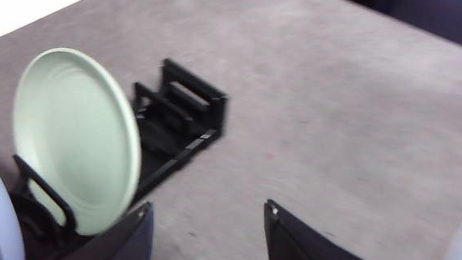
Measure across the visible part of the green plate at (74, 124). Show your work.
Real size ≈ 18.8 cm
Edge pixels: (27, 66), (130, 200)
Size in the image = √((130 - 27)² + (200 - 66)²) = 169 px
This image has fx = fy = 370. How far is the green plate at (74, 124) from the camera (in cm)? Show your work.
Depth = focal length · real size / size in the image = 370 · 18.8 / 169 = 41.2 cm
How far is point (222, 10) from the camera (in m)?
0.766
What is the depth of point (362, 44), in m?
0.706
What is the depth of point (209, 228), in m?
0.443
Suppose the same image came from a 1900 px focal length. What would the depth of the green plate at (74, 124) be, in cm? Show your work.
Depth = focal length · real size / size in the image = 1900 · 18.8 / 169 = 211.4 cm
